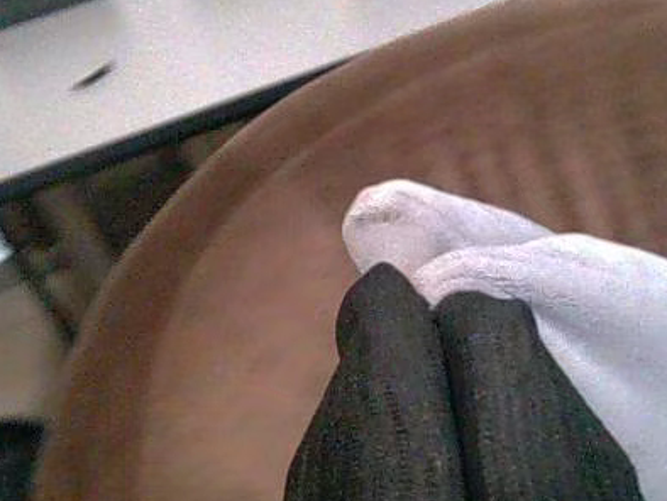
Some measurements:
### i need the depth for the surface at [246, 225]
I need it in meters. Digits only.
0.458

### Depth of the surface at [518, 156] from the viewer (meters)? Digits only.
0.487

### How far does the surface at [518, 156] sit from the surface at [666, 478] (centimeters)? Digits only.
41.3

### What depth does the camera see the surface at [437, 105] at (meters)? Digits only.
0.498

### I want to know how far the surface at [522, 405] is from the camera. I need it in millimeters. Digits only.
65

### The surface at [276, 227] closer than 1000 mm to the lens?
Yes

